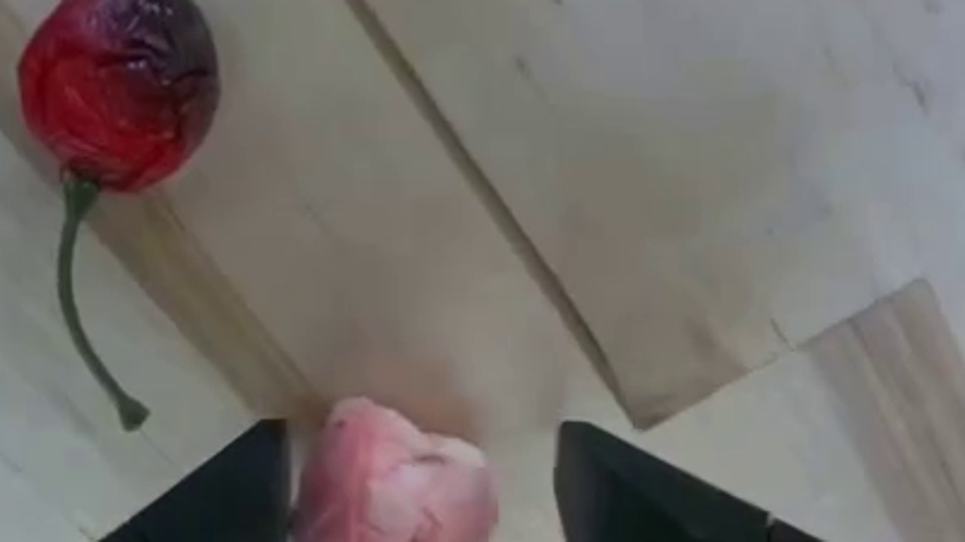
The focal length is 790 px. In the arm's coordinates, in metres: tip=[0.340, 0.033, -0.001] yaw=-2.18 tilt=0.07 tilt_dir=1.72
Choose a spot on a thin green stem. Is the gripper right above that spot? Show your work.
Thin green stem: pixel (68, 275)
Where the gripper would land: (446, 458)
Gap right in the picture ≈ -0.052 m
Gap up in the picture ≈ 0.025 m
Picture right, in the arm's axes = (cos(yaw), sin(yaw)) = (cos(-2.18), sin(-2.18)) = (-0.572, -0.820)
Picture up, in the arm's axes = (-sin(yaw), cos(yaw)) = (0.820, -0.572)
Move = gap right × picture right + gap up × picture up = -0.052 × (-0.572, -0.820) + 0.025 × (0.820, -0.572) = (0.050, 0.028) m
Target = tip + move = (0.340, 0.033) + (0.050, 0.028) = (0.390, 0.061) m
Distance to move = √(0.050² + 0.028²) = 0.057 m
Lined up (within 0.02 m)? 0.057 ≥ 0.02, so no
